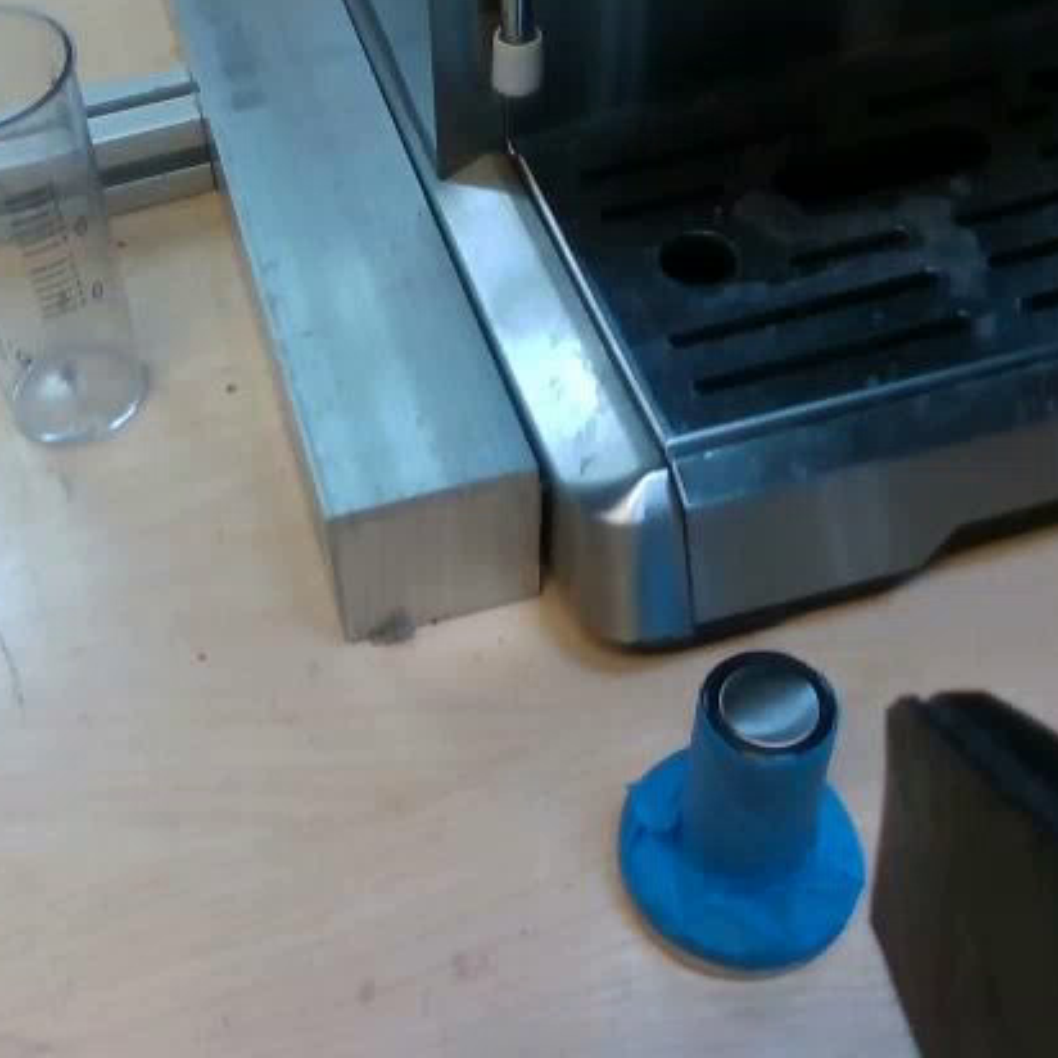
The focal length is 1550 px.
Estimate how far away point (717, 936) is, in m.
0.322
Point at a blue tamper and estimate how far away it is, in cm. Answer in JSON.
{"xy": [748, 815], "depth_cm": 30.0}
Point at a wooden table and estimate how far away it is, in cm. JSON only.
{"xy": [114, 699], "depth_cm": 39.1}
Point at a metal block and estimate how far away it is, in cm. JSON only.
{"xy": [345, 314], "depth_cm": 39.6}
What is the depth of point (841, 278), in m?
0.375
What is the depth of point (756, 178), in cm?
40.1
